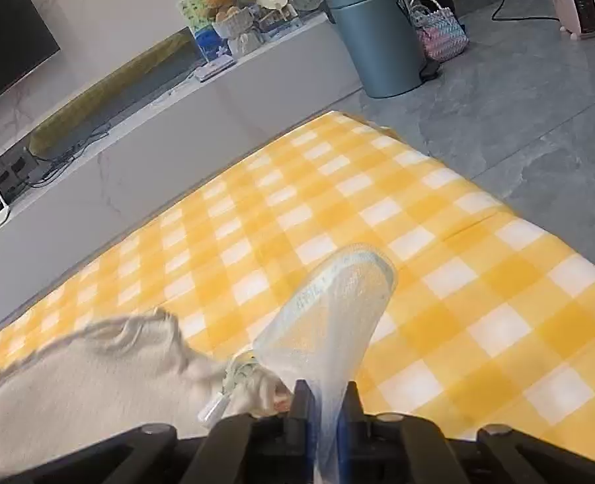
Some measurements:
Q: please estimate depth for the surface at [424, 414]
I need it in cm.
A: 23.6cm.
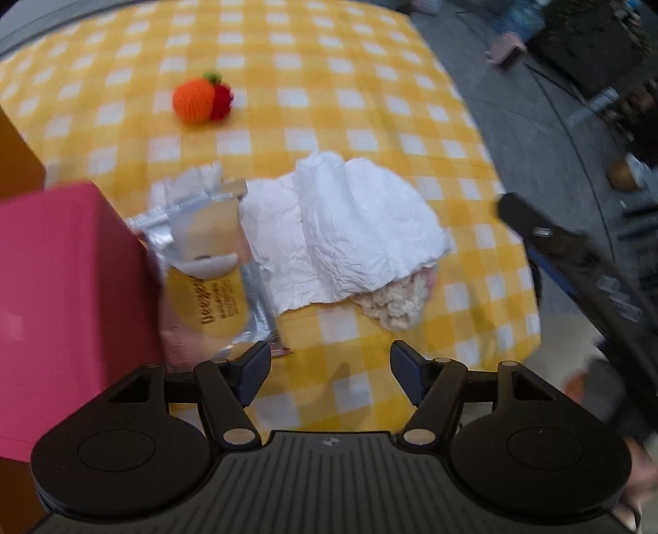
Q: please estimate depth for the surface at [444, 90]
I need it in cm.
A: 33.6cm.
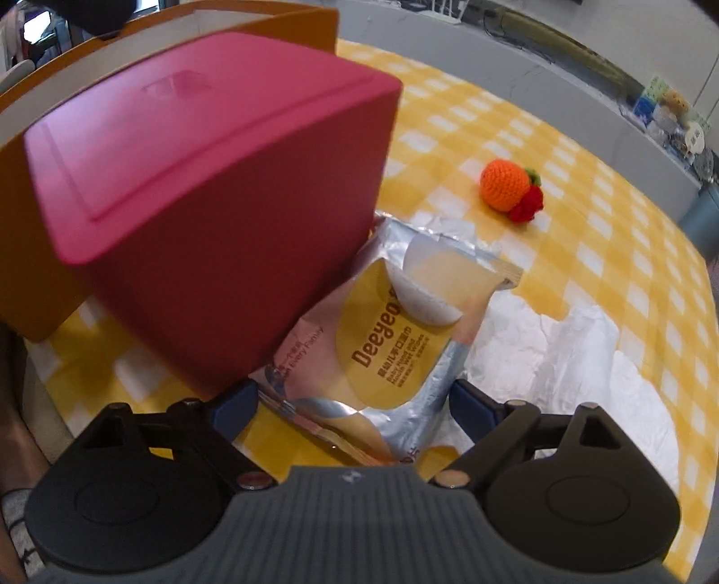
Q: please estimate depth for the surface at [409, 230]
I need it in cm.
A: 14.8cm.
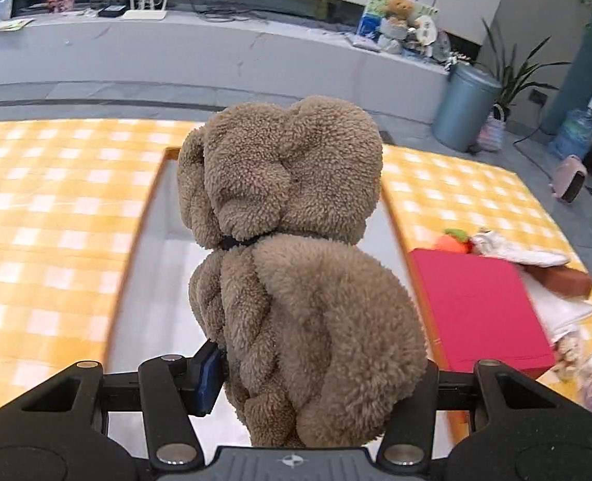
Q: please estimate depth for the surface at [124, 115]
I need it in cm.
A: 131.3cm.
